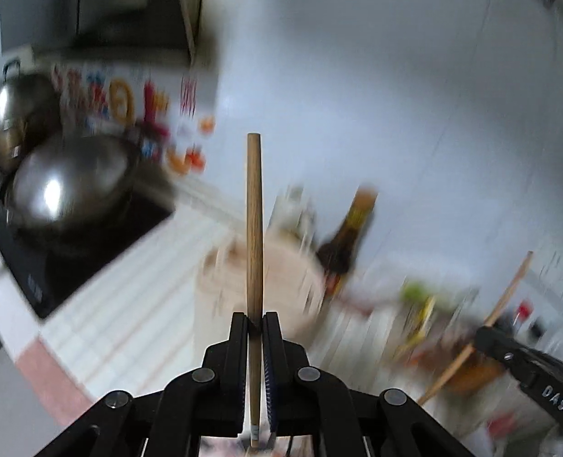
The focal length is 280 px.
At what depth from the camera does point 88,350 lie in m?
0.351

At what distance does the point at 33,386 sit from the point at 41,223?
11.30 inches

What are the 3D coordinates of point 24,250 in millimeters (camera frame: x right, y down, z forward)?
(-578, 40, 434)

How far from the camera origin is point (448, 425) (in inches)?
14.94

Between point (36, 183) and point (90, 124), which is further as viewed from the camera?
point (90, 124)

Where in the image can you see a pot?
[12, 115]

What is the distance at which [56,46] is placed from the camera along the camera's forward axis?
47.5 centimetres

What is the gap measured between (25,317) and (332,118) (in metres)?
0.663

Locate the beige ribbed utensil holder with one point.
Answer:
(287, 274)

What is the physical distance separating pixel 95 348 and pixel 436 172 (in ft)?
2.042

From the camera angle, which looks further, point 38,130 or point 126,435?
point 38,130

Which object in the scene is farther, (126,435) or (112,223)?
(112,223)

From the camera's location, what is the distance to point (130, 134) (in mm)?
578

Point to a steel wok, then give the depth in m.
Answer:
(67,183), 0.409 m

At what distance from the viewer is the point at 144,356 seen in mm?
379

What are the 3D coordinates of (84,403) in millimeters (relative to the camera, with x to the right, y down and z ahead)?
(-298, 267, 287)

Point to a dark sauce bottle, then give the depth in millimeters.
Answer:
[346,242], 467 millimeters

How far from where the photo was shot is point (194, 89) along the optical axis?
50.0 cm

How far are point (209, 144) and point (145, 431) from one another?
1.891ft

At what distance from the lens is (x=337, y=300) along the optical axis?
540 millimetres

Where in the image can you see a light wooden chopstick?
(254, 219)

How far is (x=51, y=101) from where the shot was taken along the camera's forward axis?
52.7cm
